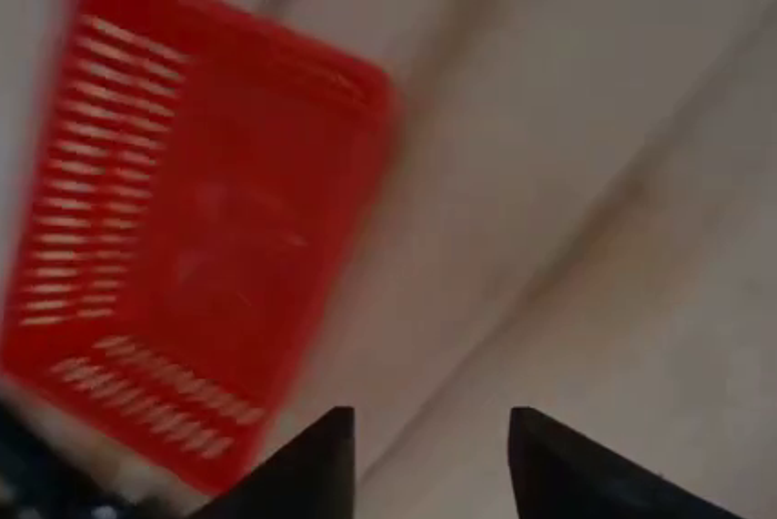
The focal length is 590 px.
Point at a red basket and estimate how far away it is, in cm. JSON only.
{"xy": [219, 130], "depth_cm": 23.5}
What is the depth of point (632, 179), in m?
0.207
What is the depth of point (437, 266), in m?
0.231
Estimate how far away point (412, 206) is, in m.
0.228
